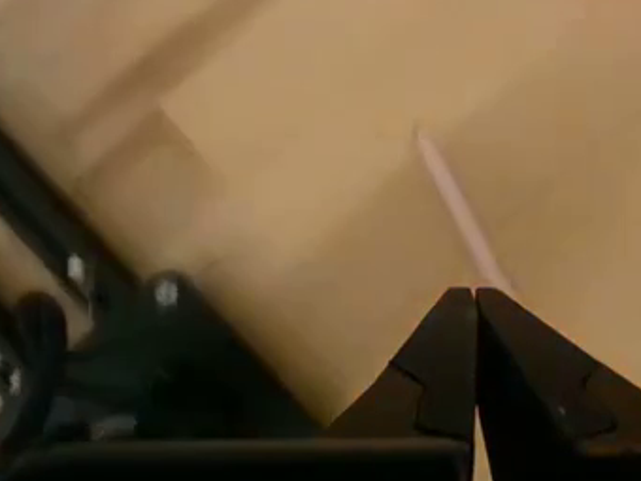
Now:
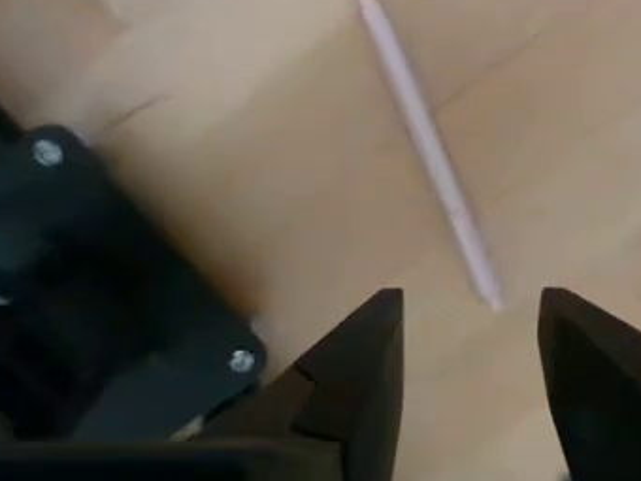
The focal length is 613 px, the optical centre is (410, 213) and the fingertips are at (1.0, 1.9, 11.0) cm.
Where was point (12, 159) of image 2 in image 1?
[135, 302]
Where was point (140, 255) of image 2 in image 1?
[241, 379]
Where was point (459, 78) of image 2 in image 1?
[506, 205]
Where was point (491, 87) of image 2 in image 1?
[535, 209]
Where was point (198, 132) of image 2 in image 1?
[286, 269]
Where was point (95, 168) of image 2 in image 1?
[203, 304]
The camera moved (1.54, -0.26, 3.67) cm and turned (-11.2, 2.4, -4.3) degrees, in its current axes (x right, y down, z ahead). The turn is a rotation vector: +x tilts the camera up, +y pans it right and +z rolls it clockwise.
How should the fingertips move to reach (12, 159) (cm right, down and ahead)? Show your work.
In image 1: (135, 302)
Lens distortion: small
With the camera's turn undone = (135, 302) rotated by (11.2, -2.4, 4.3) degrees = (104, 160)
Shift in x = 104 - 12 = 92 px
Pixels from centre = 104 - 410 = -306 px
Depth = (focal length * move right - pixels from centre * move ahead) / shift = (613 * 1.54 - (-306) * 3.67) / 92 = (944.02 - (-1123.02)) / 92 = 2067.04 / 92 = 22.5 cm
Right of the camera ≈ -14.8 cm
Down from the camera ≈ -2.0 cm
From the fingertips = (right, down, depth) - fingertips = (-14.8, -2.0, 22.5) - (1.0, 1.9, 11.0) = (-15.8, -3.9, 11.5) cm
Between the fingers? no
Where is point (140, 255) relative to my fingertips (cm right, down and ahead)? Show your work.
In image 1: (241, 379)
Lens distortion: small
With the camera's turn undone = (241, 379) rotated by (11.2, -2.4, 4.3) degrees = (211, 243)
Shift in x = 211 - 140 = 71 px
Pixels from centre = 211 - 410 = -199 px
Depth = (focal length * move right - pixels from centre * move ahead) / shift = (613 * 1.54 - (-199) * 3.67) / 71 = (944.02 - (-730.33)) / 71 = 1674.35 / 71 = 23.6 cm
Right of the camera = (x - centre x) * depth / focal length = (140 - 410) * 23.6 / 613 = -10.4 cm
Down from the camera = (y - centre y) * depth / focal length = (255 - 213) * 23.6 / 613 = 1.6 cm
From the fingertips = (right, down, depth) - fingertips = (-10.4, 1.6, 23.6) - (1.0, 1.9, 11.0) = (-11.4, -0.3, 12.6) cm
Between the fingers? no
